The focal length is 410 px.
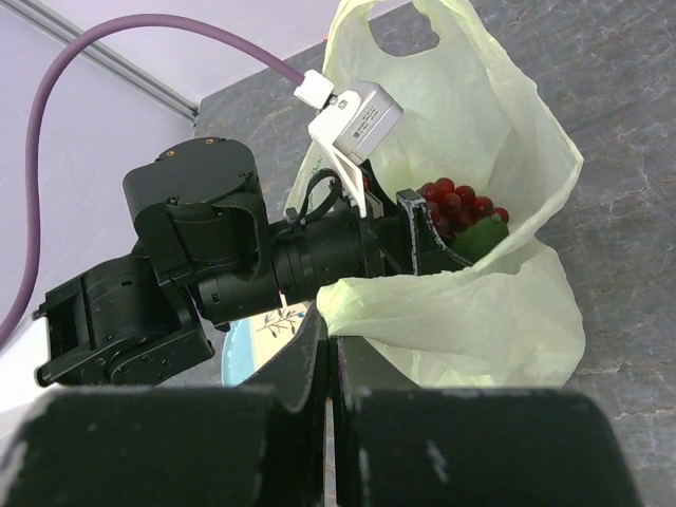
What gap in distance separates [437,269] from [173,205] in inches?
6.32

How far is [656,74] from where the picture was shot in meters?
0.400

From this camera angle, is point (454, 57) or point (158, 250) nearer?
point (158, 250)

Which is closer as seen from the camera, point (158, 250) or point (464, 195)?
point (158, 250)

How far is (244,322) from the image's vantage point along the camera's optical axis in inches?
24.67

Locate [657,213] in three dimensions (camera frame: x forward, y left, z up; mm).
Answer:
(368, -290, 37)

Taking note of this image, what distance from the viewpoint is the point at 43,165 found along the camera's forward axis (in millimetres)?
725

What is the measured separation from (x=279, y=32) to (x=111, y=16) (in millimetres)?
302

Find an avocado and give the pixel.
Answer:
(481, 233)

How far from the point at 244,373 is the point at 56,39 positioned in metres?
0.700

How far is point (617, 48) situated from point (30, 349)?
0.575 meters

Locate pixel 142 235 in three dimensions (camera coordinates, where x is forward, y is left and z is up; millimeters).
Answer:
(210, 99, 10)

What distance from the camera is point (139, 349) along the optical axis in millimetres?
231

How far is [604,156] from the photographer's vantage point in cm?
40.7

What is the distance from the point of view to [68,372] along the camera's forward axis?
21.7 cm

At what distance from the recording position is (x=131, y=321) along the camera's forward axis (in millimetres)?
229

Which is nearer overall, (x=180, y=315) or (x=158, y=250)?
(x=158, y=250)

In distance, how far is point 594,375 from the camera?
36.3 cm
